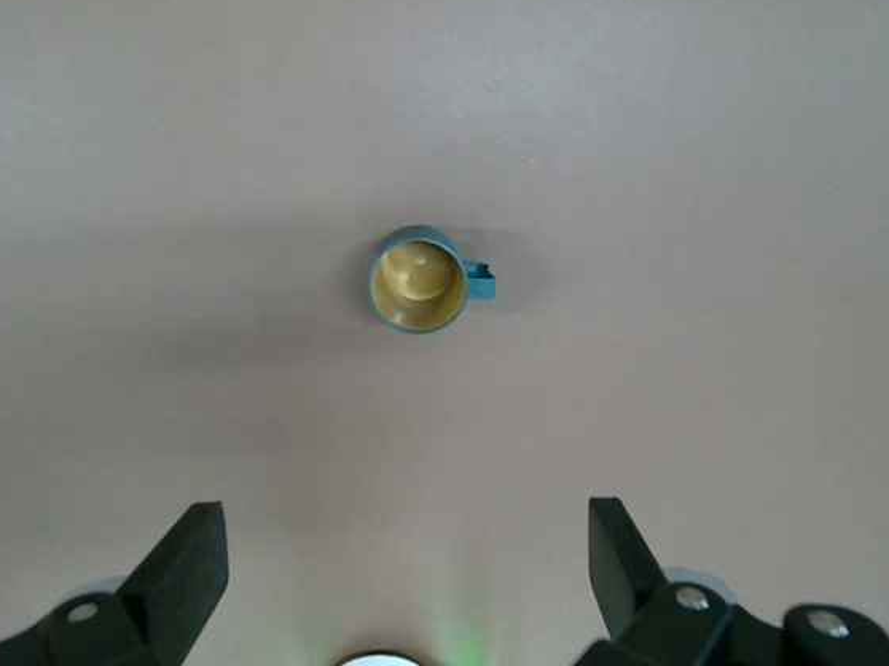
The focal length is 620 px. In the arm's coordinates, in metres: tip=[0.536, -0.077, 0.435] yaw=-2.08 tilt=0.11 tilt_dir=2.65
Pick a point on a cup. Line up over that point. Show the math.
Cup: pixel (424, 284)
Spot straight below the gripper: (431, 247)
Offset right in the picture ≈ -0.006 m
Offset up in the picture ≈ -0.036 m
Picture right, in the arm's axes = (cos(yaw), sin(yaw)) = (cos(-2.08), sin(-2.08)) = (-0.487, -0.873)
Picture up, in the arm's axes = (-sin(yaw), cos(yaw)) = (0.873, -0.487)
Move = offset right * picture right + offset up * picture up = -0.006 * (-0.487, -0.873) + (-0.036) * (0.873, -0.487) = (-0.029, 0.023) m
Goal = tip + move = (0.536, -0.077) + (-0.029, 0.023) = (0.507, -0.054) m
Distance to move = sqrt((-0.029)^2 + 0.023^2) = 0.037 m
Lined up before the move (within 0.02 m)? 0.037 >= 0.02, so no
